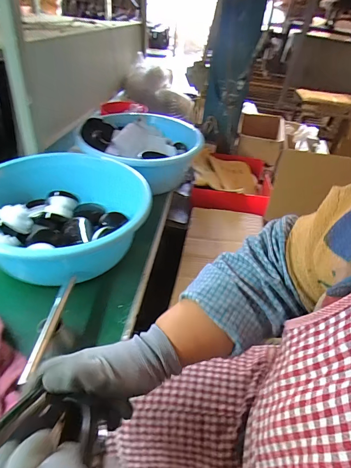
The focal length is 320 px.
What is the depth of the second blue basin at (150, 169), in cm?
93.6
